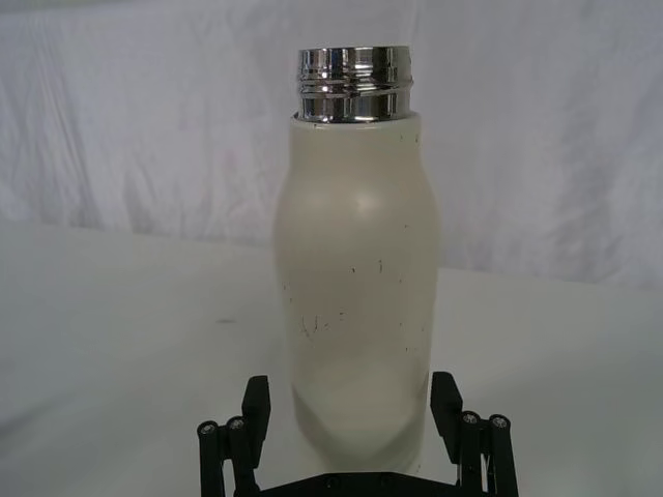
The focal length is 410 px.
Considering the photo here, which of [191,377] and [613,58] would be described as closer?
[191,377]

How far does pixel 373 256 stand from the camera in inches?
5.30

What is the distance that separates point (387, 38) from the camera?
448mm

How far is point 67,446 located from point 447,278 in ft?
1.219

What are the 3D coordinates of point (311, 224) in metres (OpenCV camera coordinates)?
(-0.008, -0.010, 0.137)

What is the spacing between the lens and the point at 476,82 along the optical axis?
1.445 feet

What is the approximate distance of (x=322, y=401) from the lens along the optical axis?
0.547 ft

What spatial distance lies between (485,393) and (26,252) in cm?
60.5

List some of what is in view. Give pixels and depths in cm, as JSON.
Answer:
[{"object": "thermos", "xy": [355, 281], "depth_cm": 13.8}]

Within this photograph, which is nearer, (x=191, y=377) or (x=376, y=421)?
(x=376, y=421)

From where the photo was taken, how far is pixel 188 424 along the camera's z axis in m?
0.282

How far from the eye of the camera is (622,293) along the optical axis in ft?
1.360

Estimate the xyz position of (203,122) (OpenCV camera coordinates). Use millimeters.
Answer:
(-181, -183, 562)

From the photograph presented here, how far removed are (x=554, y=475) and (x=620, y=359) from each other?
0.464 ft

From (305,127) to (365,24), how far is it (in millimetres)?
382

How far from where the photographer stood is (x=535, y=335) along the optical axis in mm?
358

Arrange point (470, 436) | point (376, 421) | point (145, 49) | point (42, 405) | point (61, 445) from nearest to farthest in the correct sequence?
point (470, 436), point (376, 421), point (61, 445), point (42, 405), point (145, 49)

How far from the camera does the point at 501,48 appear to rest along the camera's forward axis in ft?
1.380
